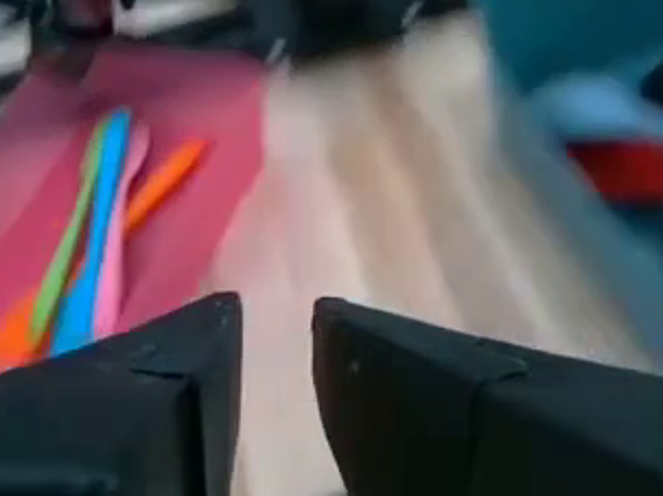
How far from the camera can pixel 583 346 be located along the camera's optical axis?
1.320ft

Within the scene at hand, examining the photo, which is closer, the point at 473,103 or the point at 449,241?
the point at 449,241

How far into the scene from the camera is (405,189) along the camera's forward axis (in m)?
0.482

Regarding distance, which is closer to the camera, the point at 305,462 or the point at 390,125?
the point at 305,462

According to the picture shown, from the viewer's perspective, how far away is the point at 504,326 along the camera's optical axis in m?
0.414

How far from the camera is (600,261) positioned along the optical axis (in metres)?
0.398

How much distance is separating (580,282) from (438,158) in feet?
0.412

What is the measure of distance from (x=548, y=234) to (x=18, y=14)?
40.2 centimetres

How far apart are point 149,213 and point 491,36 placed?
250mm

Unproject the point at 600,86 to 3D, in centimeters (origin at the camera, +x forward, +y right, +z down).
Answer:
(45.0, 15.9, -9.8)

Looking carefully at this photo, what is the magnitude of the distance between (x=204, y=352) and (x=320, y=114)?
0.478 m

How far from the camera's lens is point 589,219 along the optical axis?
38.3 centimetres

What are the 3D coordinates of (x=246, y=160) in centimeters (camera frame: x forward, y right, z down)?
(49.7, -6.1, -6.2)

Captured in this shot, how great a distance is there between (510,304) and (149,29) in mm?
401

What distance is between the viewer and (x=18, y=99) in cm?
52.1

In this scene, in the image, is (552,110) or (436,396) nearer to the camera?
(436,396)

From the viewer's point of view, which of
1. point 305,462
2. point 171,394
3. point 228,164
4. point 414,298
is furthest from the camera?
point 228,164

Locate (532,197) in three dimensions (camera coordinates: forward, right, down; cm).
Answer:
(46.5, 12.3, -3.2)

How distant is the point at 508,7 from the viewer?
44.5cm

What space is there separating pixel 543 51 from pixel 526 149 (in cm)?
8.4

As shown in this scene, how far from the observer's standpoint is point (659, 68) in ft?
1.648

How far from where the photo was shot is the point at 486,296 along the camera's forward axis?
0.427m

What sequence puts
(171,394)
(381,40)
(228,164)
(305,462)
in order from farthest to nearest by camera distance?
(381,40) → (228,164) → (305,462) → (171,394)
